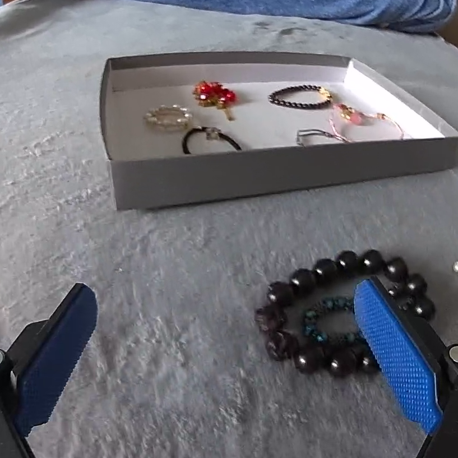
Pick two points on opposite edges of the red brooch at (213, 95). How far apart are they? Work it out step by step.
Actual size ~ 4.1 cm
Edge pixels: (195, 86), (232, 105)
Size in pixels = sqrt((232 - 195)**2 + (105 - 86)**2) = 42 px
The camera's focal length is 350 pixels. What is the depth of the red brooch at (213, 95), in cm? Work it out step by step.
Depth = focal length * actual size / size in pixels = 350 * 4.1 / 42 = 34.2 cm
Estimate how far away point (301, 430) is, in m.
0.11
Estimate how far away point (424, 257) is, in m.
0.19
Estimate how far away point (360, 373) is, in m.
0.13
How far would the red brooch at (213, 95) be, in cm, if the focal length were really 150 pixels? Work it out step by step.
Depth = focal length * actual size / size in pixels = 150 * 4.1 / 42 = 14.6 cm
